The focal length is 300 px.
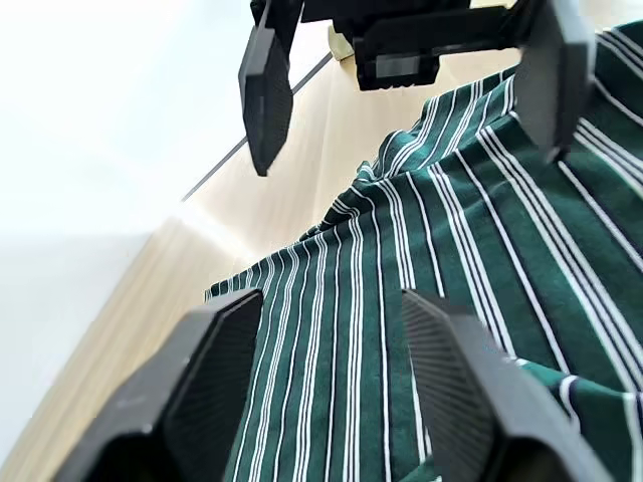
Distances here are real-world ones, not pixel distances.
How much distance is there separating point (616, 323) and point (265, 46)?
172 millimetres

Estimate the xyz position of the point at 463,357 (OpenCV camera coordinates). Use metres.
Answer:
(0.028, 0.020, 0.062)

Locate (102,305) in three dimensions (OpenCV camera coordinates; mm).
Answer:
(-501, 98, 681)

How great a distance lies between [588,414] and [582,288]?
5.2 centimetres

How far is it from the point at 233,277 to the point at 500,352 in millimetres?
329

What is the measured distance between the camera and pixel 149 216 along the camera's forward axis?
83.1 cm

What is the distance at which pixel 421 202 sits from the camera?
0.688 ft

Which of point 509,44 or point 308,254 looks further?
point 308,254

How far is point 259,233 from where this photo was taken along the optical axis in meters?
0.390

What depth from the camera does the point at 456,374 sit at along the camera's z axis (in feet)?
0.213

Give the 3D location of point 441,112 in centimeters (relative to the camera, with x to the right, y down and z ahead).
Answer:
(9.6, -12.5, 25.5)

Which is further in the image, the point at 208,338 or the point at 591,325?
the point at 591,325

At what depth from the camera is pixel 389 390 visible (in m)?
0.158

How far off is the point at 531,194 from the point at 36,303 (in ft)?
2.642

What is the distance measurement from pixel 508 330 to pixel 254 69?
0.152m

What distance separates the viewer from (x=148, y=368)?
0.061m

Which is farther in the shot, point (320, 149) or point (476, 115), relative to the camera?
point (320, 149)

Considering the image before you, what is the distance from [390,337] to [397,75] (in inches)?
5.29

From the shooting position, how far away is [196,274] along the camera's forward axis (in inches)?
17.71

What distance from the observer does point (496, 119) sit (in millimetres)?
202

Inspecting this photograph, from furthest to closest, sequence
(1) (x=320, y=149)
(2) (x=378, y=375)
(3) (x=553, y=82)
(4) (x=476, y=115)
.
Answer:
(1) (x=320, y=149) → (4) (x=476, y=115) → (2) (x=378, y=375) → (3) (x=553, y=82)

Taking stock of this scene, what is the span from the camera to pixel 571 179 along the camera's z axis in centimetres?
15.1

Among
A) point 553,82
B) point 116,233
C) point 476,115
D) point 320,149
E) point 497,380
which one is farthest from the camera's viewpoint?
point 116,233
